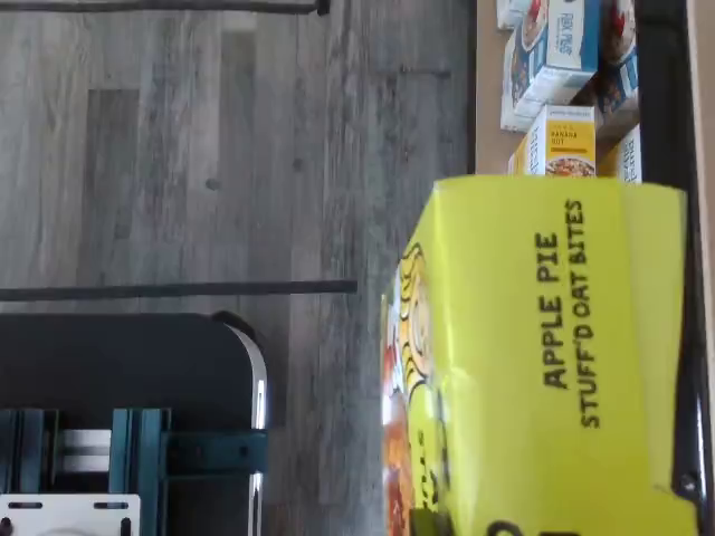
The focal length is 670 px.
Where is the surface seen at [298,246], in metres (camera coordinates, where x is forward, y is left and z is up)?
(1.041, 0.106, 0.053)

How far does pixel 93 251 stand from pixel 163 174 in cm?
16.0

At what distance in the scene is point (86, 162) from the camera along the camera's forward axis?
3.498ft

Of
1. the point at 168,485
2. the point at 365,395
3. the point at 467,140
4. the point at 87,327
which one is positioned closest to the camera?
the point at 168,485

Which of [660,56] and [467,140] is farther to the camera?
[467,140]

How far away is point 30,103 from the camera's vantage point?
3.558 feet

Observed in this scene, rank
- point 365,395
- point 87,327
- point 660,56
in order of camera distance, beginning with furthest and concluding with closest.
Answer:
point 365,395, point 87,327, point 660,56

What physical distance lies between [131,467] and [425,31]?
0.812 m

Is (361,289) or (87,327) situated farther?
(361,289)

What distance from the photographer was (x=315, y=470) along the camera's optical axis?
984 mm

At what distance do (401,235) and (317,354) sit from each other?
225 mm

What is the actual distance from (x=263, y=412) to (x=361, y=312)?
34.7 cm

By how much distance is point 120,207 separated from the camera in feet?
3.456

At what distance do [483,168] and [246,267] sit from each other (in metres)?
0.387

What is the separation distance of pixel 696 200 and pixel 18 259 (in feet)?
3.276

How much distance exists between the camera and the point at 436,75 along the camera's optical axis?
1086 mm

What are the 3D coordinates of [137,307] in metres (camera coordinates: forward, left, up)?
(1.026, 0.348, -0.042)

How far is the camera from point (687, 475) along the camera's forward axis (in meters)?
0.315

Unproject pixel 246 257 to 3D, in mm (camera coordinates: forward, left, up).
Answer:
(1038, 186, 35)

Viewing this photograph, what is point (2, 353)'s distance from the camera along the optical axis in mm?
680

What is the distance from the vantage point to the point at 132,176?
106.1 cm

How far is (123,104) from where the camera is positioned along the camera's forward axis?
3.551ft
